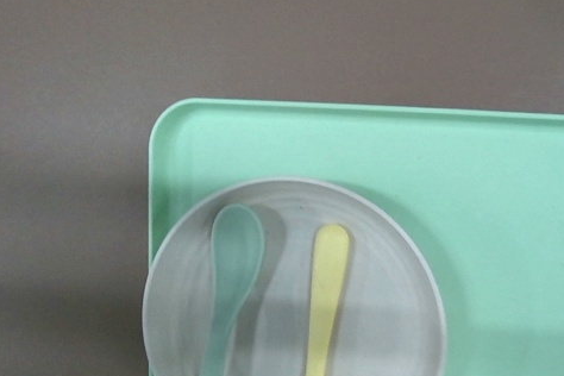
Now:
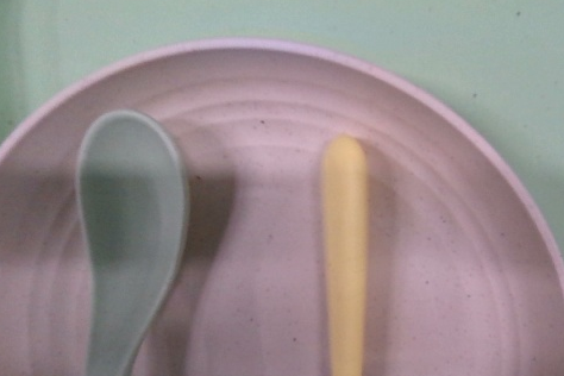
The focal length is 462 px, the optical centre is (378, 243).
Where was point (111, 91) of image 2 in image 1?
[231, 195]
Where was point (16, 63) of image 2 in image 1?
[178, 170]
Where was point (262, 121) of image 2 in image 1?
[300, 207]
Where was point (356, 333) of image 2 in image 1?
[343, 314]
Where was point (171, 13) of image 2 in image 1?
[257, 149]
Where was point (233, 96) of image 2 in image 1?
[287, 196]
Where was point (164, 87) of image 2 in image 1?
[255, 192]
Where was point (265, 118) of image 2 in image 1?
[302, 206]
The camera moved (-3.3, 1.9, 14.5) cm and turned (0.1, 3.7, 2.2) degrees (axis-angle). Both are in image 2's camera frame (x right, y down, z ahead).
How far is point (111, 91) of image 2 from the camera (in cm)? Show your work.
Match in image 1: (231, 195)
Lens distortion: small
Corrected for the turn = (231, 195) rotated by (-0.1, -3.7, -2.2) degrees = (196, 201)
Parallax in y = 201 - 91 = 110 px
Pixels from centre = 201 - 243 = -42 px
Depth = (focal length × move down - pixels from centre × move ahead) / parallax = (462 × 1.9 - (-42) × 14.5) / 110 = (877.8 - (-609)) / 110 = 1486.8 / 110 = 13.5 cm
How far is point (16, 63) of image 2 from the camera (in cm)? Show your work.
Match in image 1: (178, 170)
Lens distortion: small
Corrected for the turn = (178, 170) rotated by (-0.1, -3.7, -2.2) degrees = (139, 177)
Parallax in x = 139 - 16 = 123 px
Pixels from centre = 139 - 378 = -239 px
Depth = (focal length × move right - pixels from centre × move ahead) / parallax = (462 × (-3.3) - (-239) × 14.5) / 123 = (-1524.6 - (-3465.5)) / 123 = 1940.9 / 123 = 15.8 cm
